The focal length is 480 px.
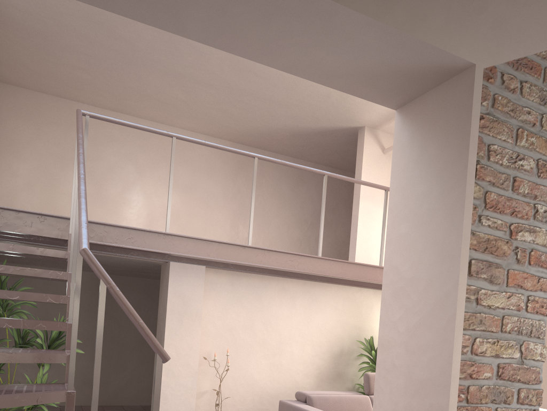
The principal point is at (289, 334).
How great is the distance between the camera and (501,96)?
61.3 inches

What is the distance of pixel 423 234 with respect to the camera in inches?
65.4

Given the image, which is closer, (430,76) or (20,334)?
(430,76)

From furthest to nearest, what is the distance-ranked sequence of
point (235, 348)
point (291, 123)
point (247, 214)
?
1. point (247, 214)
2. point (291, 123)
3. point (235, 348)

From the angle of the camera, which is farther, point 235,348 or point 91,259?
point 235,348

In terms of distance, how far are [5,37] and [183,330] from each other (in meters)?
3.64

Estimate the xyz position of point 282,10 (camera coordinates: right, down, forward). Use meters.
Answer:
(-0.02, -0.88, 1.32)

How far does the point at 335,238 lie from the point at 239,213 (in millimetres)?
1835

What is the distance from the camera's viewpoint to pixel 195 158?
737 centimetres

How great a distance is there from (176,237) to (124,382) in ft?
11.9

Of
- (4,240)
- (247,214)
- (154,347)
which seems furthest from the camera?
(247,214)

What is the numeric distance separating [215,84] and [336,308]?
3.14 meters

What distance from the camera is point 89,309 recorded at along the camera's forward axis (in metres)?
7.34

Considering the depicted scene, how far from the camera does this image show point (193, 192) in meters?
7.38

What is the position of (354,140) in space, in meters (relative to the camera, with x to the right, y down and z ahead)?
(0.96, -2.89, 7.20)

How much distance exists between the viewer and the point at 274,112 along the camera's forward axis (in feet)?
21.3

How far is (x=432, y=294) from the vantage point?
5.26ft

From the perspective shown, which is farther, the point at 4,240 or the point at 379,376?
the point at 4,240

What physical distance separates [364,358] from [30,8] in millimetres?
5348

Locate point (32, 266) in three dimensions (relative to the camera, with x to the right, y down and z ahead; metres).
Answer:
(-3.71, -0.99, 6.97)

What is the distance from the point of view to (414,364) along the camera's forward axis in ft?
5.45

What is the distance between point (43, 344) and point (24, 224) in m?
1.18

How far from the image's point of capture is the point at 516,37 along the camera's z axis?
157 centimetres
